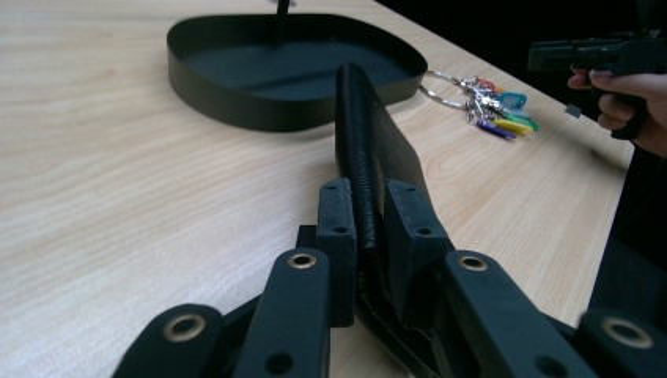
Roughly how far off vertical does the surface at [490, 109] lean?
86°
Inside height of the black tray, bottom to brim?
0.028 m
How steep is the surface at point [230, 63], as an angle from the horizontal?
1°
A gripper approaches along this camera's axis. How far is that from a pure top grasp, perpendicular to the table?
49°
